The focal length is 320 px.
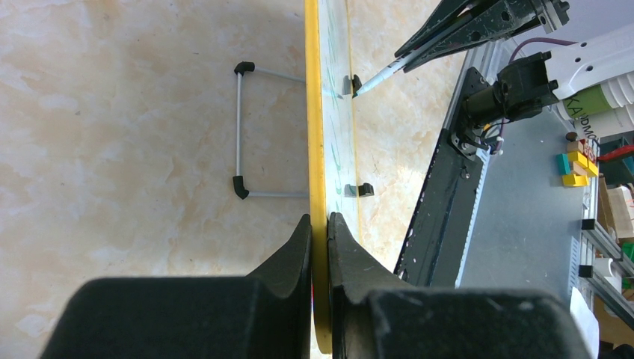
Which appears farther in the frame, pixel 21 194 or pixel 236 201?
pixel 236 201

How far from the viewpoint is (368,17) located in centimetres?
51.3

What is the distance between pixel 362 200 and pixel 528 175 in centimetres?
46.9

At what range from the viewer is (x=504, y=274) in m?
0.58

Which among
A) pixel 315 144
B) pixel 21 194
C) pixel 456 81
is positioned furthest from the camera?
pixel 456 81

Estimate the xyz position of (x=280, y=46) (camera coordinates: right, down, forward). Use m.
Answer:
(-0.053, -0.170, 0.413)

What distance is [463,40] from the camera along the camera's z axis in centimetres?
25.6

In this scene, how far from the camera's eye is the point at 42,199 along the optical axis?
0.26 metres

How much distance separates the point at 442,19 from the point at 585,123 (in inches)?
33.41

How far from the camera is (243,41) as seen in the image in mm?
385

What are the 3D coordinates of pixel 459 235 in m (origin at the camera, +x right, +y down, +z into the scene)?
(0.226, 0.093, 0.531)

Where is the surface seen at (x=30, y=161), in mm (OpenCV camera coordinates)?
(-238, -14, 260)

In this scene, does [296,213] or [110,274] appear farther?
[296,213]

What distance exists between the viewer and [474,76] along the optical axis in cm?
64.1

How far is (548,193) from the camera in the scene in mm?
727

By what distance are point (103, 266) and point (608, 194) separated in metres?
1.89

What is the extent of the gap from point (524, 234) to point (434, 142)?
0.952 feet

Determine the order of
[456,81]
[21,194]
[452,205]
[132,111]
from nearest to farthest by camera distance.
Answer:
[21,194] < [132,111] < [452,205] < [456,81]

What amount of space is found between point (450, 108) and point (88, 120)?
54.1cm

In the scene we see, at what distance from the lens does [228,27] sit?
377mm

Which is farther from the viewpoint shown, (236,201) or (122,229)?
(236,201)

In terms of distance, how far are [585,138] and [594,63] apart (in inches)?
22.18

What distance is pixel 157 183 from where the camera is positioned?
308mm
